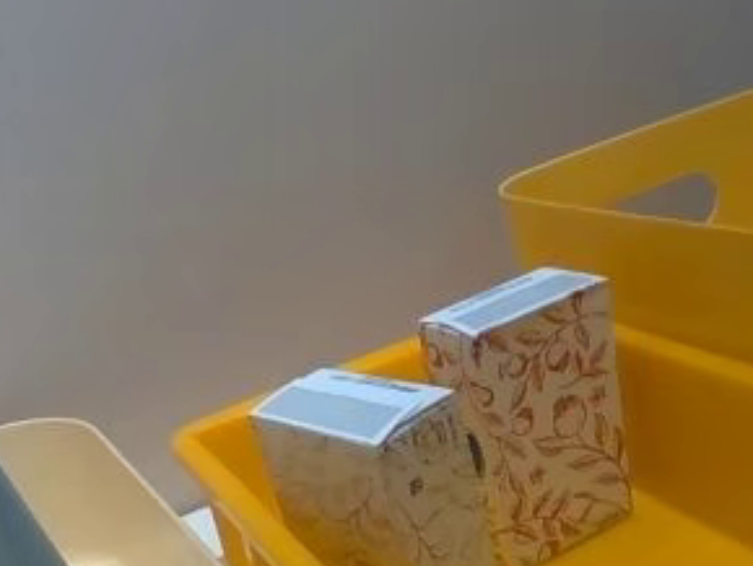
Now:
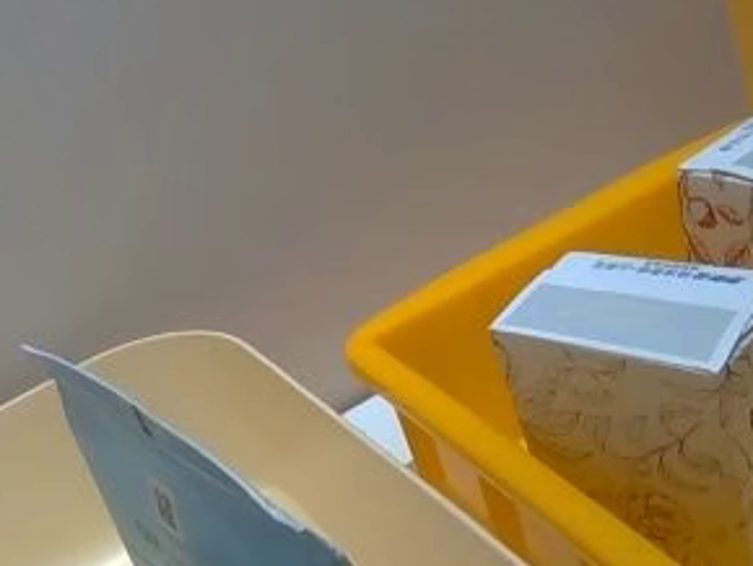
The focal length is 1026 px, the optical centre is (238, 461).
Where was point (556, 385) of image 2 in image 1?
[291, 460]
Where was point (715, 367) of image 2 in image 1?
[376, 442]
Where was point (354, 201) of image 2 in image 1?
[214, 336]
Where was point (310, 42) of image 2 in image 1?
[185, 208]
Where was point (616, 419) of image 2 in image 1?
[327, 487]
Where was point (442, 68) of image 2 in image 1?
[294, 241]
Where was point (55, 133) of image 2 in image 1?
out of view
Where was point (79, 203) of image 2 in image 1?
out of view
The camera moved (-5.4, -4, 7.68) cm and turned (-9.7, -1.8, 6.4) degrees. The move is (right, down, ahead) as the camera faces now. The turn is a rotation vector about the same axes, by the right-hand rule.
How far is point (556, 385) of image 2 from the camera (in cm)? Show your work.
Same point in image 1: (291, 460)
Lens distortion: small
Corrected for the turn = (291, 460) rotated by (9.7, 1.8, -6.4) degrees = (314, 277)
Parallax in x = 314 - 556 = -242 px
Pixels from centre = 314 - 238 = 76 px
Depth = (focal length × move right - pixels from centre × move ahead) / parallax = (1026 × (-5.4) - 76 × 7.68) / (-242) = (-5540.4 - 583.68) / (-242) = -6124.08 / (-242) = 25.3 cm
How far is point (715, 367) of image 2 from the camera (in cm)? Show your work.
Same point in image 1: (376, 442)
Lens distortion: small
Corrected for the turn = (376, 442) rotated by (9.7, 1.8, -6.4) degrees = (399, 248)
Parallax in x = 399 - 715 = -316 px
Pixels from centre = 399 - 238 = 161 px
Depth = (focal length × move right - pixels from centre × move ahead) / parallax = (1026 × (-5.4) - 161 × 7.68) / (-316) = (-5540.4 - 1236.48) / (-316) = -6776.88 / (-316) = 21.4 cm
